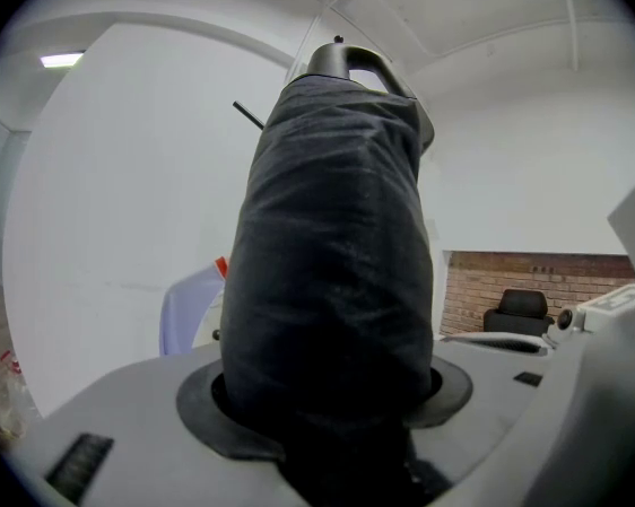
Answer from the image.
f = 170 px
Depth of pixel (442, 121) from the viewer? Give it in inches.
approx. 51.4 inches
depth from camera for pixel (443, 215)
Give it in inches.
approx. 50.1 inches
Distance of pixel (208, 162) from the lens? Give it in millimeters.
approx. 463 millimeters
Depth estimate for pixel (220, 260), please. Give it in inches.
approx. 11.5 inches
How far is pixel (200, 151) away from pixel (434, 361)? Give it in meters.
approx. 0.698 meters
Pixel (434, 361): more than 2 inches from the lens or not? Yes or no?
yes
